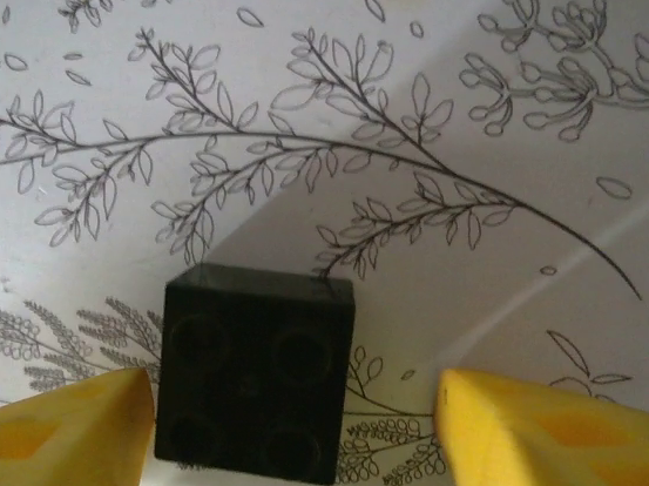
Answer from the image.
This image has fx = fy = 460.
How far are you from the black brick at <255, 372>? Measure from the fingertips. 20 millimetres.
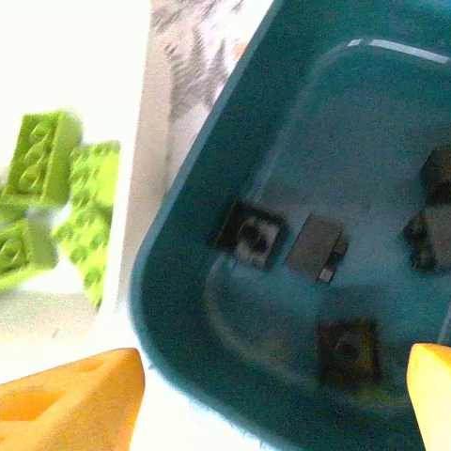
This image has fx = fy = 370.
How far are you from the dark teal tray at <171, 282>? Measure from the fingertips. 103 millimetres.
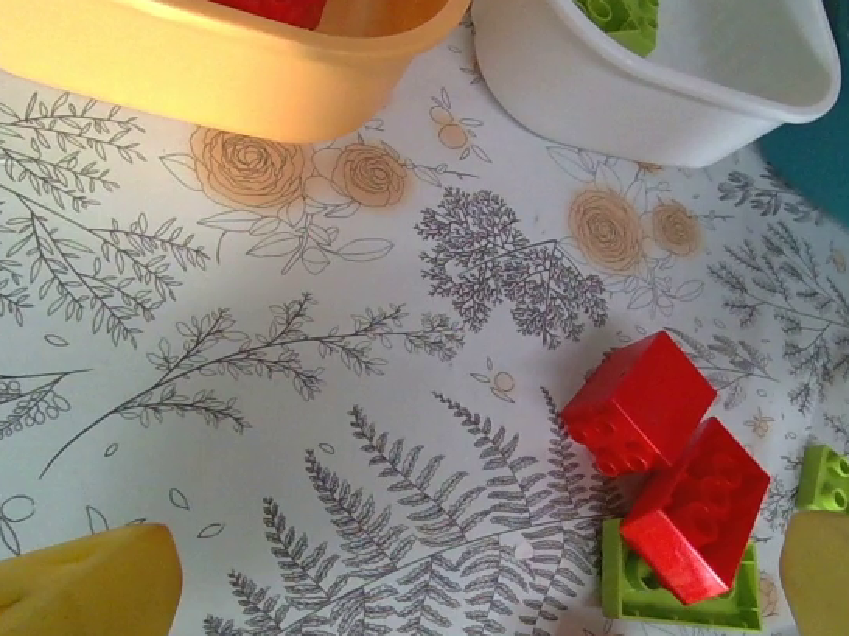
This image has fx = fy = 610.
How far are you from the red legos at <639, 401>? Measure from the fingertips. 123 millimetres.
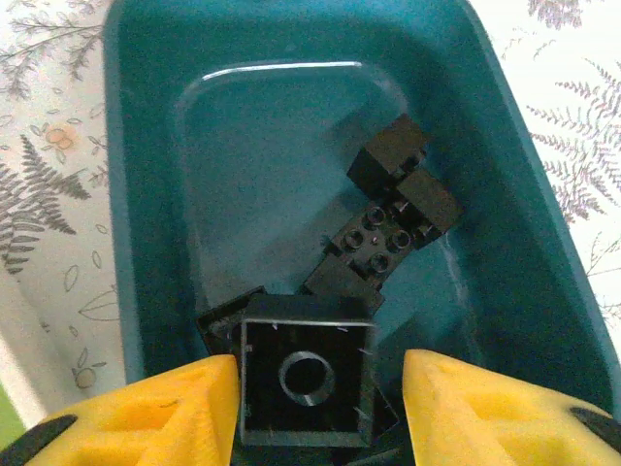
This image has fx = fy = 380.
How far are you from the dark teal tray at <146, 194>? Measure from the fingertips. 98 millimetres.
